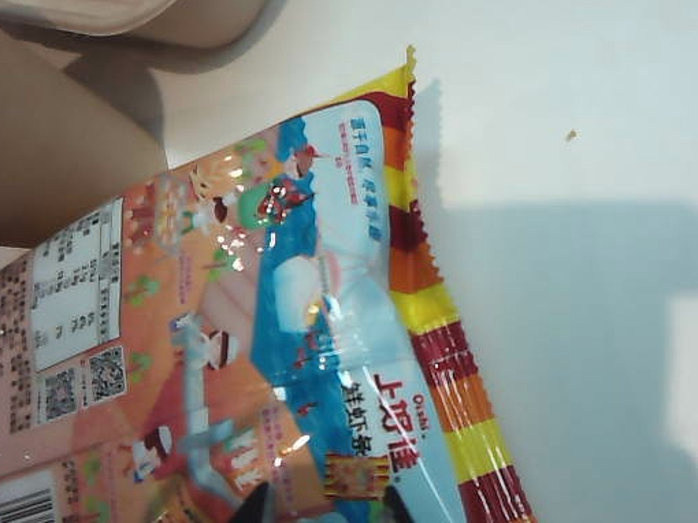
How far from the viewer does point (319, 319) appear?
5.55 inches

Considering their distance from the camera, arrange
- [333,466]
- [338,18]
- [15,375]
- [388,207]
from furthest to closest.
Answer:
[338,18], [15,375], [388,207], [333,466]

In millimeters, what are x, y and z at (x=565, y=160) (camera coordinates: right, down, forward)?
(63, -29, 177)

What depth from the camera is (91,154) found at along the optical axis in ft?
0.666

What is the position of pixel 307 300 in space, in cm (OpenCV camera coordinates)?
(-1.0, 0.9, 14.3)

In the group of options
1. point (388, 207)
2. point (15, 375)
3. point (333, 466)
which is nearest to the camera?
point (333, 466)

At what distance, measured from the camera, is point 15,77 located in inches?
6.91

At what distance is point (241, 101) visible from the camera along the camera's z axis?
0.762 ft

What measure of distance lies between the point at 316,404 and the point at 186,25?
13.8cm

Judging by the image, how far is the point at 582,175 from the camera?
17.5cm

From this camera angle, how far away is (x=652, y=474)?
155 mm

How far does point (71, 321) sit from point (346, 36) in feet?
0.420

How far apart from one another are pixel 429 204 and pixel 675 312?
7.6 centimetres

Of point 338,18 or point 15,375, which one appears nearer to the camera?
point 15,375

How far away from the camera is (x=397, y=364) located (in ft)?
0.455

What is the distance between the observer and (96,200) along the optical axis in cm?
21.1

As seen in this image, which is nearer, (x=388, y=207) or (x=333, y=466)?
(x=333, y=466)

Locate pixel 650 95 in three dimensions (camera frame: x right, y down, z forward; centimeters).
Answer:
(8.4, -4.6, 17.0)

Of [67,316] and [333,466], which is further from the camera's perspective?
[67,316]

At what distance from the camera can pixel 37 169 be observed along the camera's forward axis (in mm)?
187

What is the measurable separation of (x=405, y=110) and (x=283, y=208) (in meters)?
0.042

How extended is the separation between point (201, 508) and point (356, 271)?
0.062 meters

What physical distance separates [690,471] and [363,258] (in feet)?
0.319
